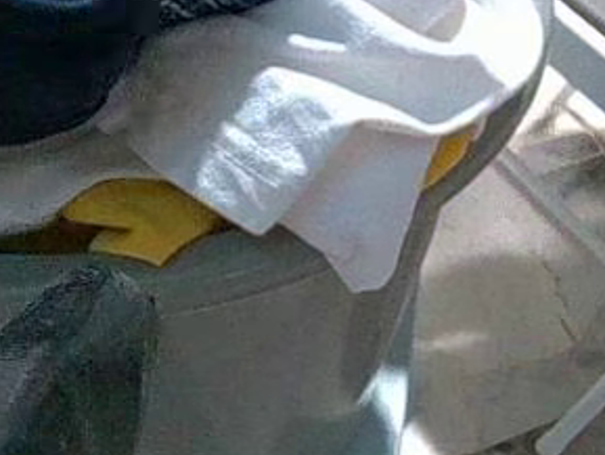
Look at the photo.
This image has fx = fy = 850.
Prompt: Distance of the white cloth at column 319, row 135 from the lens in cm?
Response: 19.8cm.

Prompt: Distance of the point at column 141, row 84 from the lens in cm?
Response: 21.2cm.

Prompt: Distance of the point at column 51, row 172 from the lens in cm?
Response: 22.3cm.

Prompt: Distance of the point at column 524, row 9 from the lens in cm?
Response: 26.7cm.

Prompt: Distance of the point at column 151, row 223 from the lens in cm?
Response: 22.3cm.

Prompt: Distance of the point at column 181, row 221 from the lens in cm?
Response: 22.4cm.

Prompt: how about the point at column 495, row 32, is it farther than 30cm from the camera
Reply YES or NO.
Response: NO.

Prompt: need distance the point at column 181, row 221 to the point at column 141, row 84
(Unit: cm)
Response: 3.6cm.

